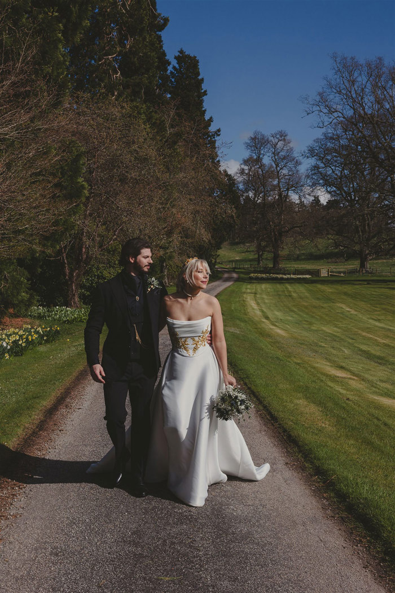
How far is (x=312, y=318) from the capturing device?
24.6 m

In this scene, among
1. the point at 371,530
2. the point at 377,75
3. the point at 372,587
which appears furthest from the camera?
the point at 377,75

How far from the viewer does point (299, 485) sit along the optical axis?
16.0ft

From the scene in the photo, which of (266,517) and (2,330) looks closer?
(266,517)

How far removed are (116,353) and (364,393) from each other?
25.0 ft

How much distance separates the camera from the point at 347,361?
14.4 m

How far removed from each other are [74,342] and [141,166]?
30.3ft

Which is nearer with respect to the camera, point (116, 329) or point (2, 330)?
point (116, 329)

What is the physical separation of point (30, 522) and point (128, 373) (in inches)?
60.7

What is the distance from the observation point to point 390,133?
1485 inches

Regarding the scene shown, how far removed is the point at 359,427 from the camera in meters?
7.39

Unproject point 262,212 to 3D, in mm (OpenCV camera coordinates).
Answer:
(7723, -10083, 55188)

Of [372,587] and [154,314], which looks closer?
[372,587]

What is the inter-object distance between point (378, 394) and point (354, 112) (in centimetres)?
3401

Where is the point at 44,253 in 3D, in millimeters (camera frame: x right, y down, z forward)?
(-5382, -1497, 16219)

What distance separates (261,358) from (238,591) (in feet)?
29.7

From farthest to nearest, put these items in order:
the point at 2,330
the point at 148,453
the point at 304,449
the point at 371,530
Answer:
the point at 2,330 → the point at 304,449 → the point at 148,453 → the point at 371,530

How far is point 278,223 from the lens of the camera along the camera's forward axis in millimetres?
54375

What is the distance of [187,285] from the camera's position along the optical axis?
15.2ft

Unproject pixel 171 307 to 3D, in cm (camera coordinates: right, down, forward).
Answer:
(-26, 11, 474)

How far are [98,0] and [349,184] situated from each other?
33.8 m

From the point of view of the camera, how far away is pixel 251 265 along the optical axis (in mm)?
66062

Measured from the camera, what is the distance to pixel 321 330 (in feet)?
69.3
